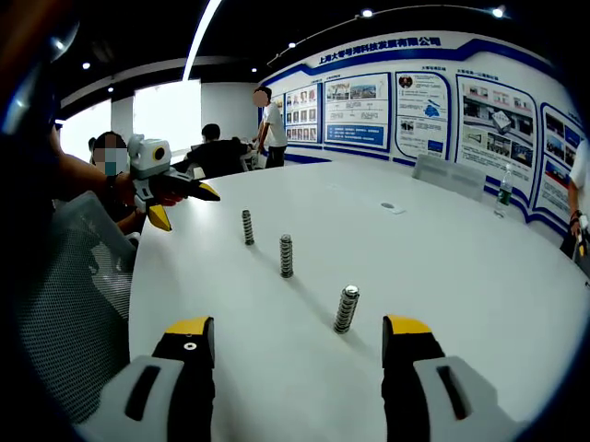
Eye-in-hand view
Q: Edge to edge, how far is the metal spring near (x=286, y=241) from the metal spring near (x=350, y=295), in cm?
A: 9.3 cm
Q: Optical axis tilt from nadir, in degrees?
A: 65 degrees
